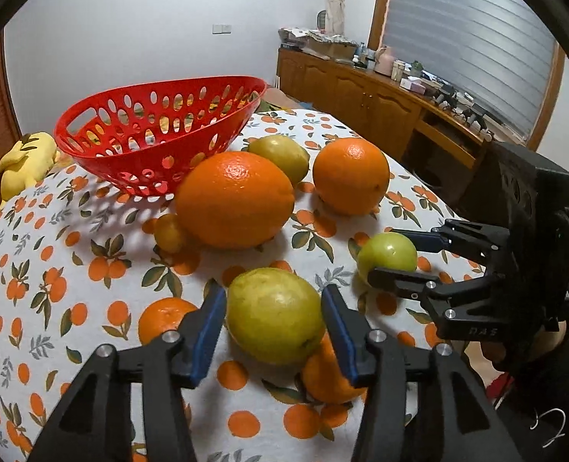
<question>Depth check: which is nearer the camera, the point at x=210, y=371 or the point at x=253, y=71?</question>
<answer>the point at x=210, y=371</answer>
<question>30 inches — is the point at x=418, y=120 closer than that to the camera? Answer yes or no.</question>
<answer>no</answer>
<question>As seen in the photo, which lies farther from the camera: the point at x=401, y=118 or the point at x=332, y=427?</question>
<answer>the point at x=401, y=118</answer>
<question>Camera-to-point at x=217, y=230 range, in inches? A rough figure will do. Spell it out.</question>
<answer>six inches</answer>
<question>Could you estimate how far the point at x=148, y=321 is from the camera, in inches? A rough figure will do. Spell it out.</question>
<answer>four inches</answer>
